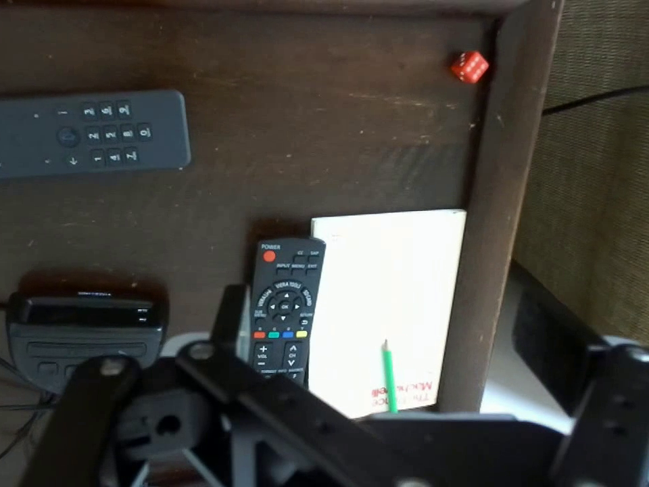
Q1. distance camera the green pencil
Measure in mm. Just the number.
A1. 429

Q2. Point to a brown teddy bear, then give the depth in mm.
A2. Not found

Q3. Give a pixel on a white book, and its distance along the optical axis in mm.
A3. (392, 285), 402mm

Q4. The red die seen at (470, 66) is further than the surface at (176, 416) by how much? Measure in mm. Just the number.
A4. 230

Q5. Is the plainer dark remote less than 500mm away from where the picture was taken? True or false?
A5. True

